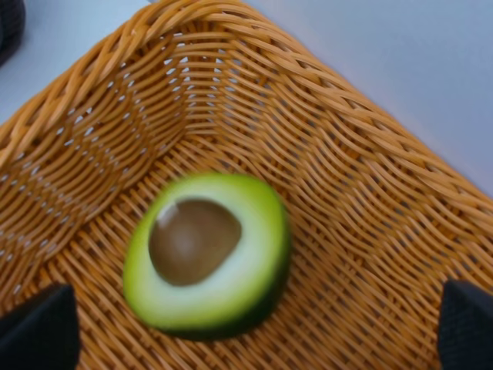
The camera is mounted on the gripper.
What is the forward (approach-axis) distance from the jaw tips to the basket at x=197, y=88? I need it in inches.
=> 4.3 in.
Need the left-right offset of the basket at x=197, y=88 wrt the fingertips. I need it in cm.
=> Left 2.6 cm.
